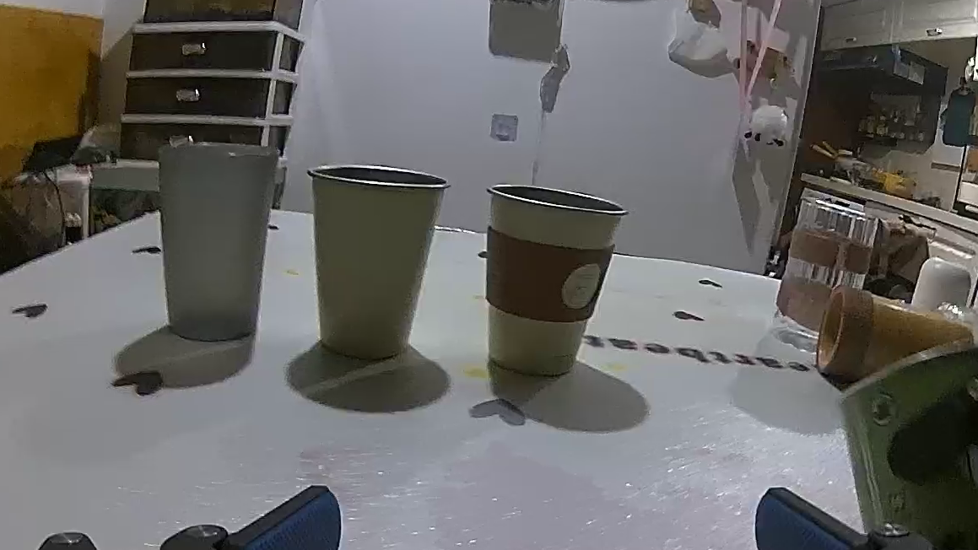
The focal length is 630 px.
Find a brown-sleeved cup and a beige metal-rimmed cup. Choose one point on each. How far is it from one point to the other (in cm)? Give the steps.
Brown-sleeved cup: pixel (550, 279), depth ~ 34.6 cm
Beige metal-rimmed cup: pixel (375, 262), depth ~ 33.3 cm
Gap across the image ~ 9.6 cm
Depth gap = 34.6 - 33.3 = 1.3 cm
Straight-line distance = sqrt(gap across the image**2 + depth gap**2) = sqrt(9.6**2 + 1.3**2) = 9.7 cm
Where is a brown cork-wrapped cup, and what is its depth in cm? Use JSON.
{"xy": [883, 334], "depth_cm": 42.2}
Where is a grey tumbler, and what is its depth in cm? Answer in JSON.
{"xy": [217, 241], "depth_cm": 32.1}
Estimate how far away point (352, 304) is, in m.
0.343
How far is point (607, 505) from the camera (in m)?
0.256
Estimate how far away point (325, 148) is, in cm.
125.6
